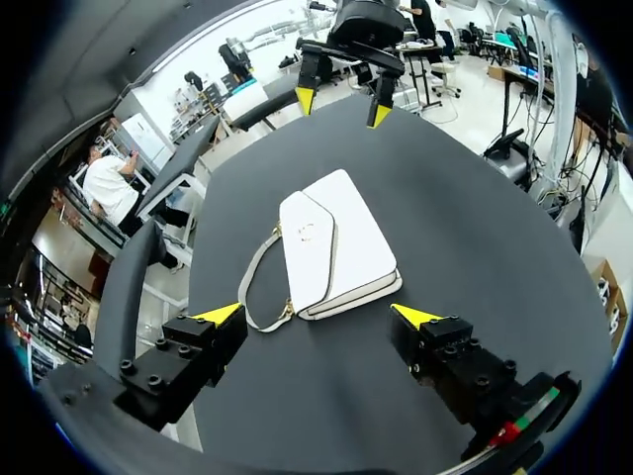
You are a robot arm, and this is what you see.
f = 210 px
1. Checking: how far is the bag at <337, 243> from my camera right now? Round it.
26 cm, roughly.
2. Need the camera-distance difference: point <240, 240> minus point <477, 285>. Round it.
It's 23 cm deeper.
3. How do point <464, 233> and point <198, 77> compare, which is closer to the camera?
Should be point <464, 233>.
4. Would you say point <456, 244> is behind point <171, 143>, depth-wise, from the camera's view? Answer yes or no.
No
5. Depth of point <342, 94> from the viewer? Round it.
Looks like 291 cm.
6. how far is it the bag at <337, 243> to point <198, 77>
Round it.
Close to 507 cm.
